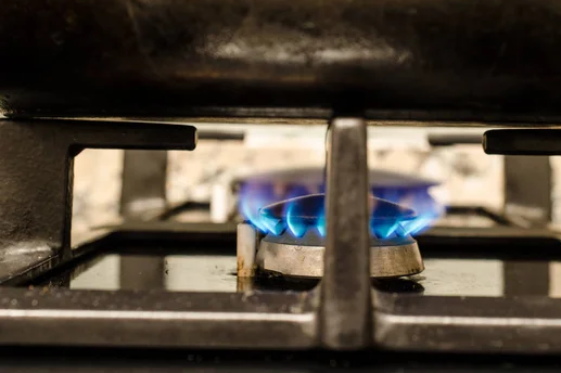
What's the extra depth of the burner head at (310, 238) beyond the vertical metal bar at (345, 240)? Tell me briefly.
Just about 4.9 cm.
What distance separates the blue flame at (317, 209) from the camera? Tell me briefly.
It's 29.5 cm away.
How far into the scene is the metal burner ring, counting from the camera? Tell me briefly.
That's 27.7 cm.
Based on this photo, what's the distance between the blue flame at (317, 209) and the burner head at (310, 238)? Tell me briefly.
Best guess: 1.3 cm.
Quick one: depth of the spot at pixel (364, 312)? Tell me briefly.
Somewhere near 22.7 cm.
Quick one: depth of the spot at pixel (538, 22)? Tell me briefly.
That's 24.9 cm.
